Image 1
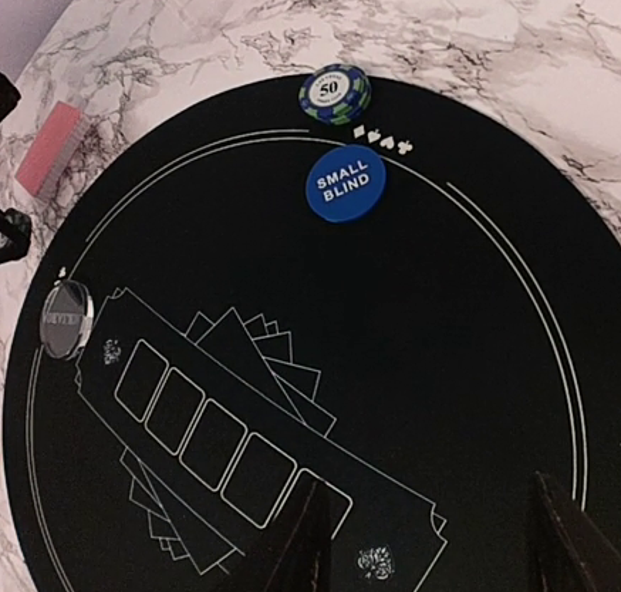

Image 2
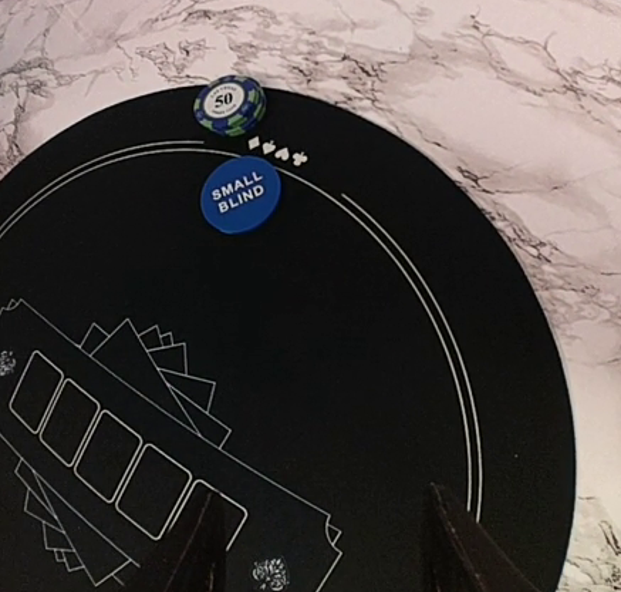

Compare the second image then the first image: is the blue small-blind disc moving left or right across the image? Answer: right
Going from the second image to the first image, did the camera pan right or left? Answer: left
